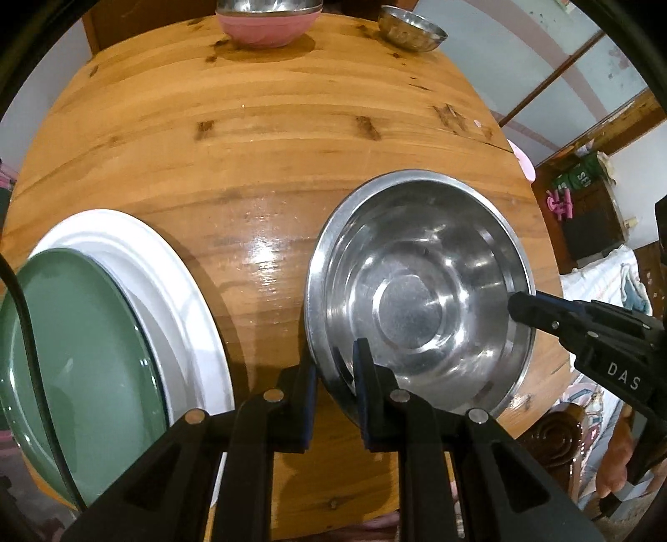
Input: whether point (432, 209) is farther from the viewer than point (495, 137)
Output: No.
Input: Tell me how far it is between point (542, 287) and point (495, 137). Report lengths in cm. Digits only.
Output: 20.5
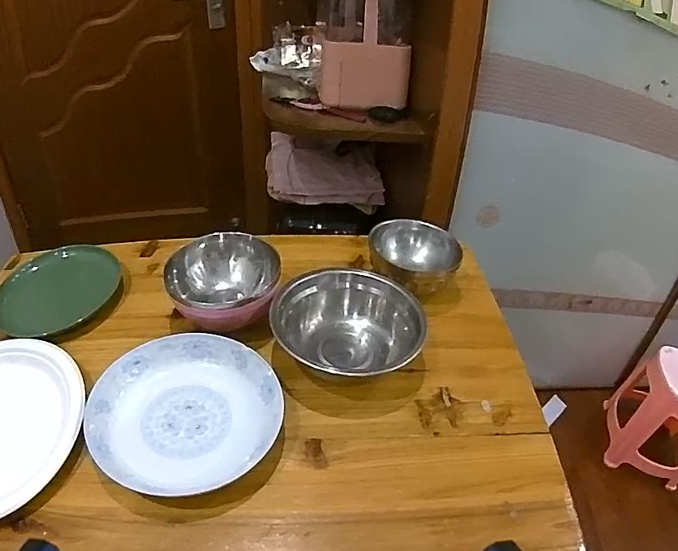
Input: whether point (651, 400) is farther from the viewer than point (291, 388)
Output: Yes.
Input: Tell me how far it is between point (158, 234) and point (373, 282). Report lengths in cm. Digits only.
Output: 132.3
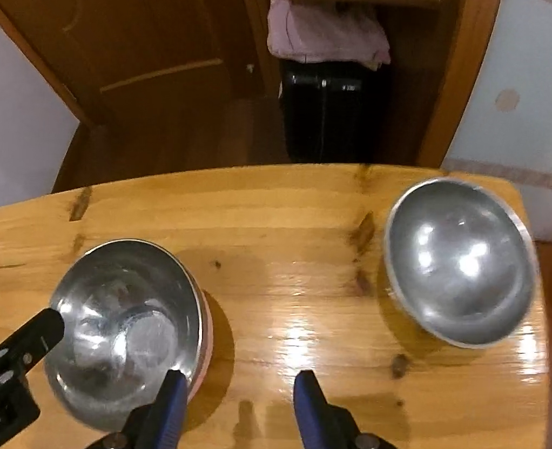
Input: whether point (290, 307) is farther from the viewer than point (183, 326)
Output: Yes.
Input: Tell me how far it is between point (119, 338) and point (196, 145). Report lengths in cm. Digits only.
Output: 109.9
